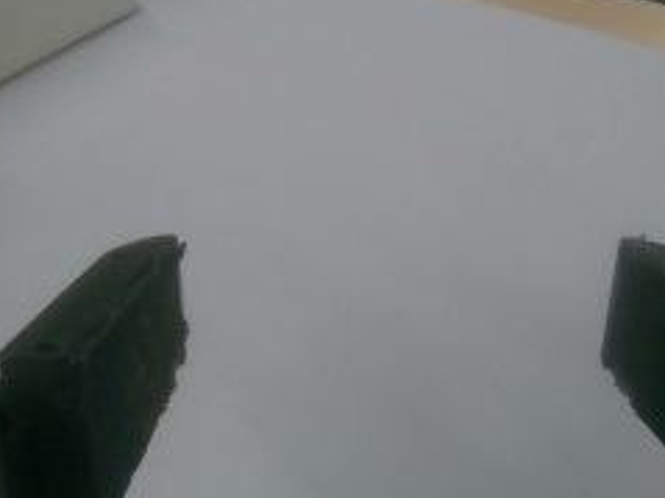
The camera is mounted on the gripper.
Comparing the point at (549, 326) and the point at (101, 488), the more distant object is the point at (549, 326).
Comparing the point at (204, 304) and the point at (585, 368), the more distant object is the point at (204, 304).
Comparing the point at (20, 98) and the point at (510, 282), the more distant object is the point at (20, 98).
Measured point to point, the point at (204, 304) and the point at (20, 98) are 20.4 cm apart.
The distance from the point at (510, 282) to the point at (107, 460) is 19.3 cm.
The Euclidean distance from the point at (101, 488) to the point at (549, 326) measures 18.6 cm.
